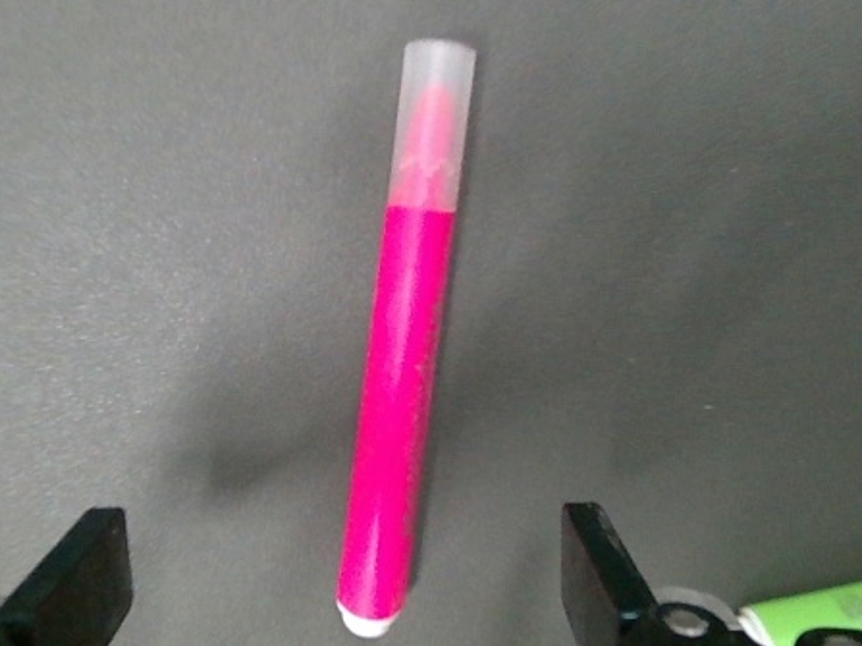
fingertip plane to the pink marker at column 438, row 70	1 centimeter
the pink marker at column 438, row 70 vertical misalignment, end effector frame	up 11 centimeters
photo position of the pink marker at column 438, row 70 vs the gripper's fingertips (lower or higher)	higher
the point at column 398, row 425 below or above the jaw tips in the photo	above
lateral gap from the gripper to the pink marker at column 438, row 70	right 2 centimeters
